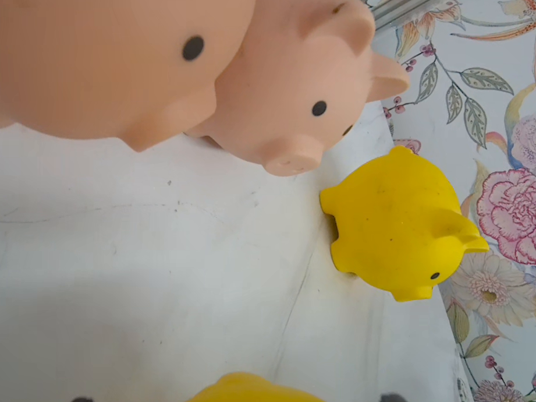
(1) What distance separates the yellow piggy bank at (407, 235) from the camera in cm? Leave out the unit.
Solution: 29.6
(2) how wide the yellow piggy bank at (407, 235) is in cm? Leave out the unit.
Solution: 10.9
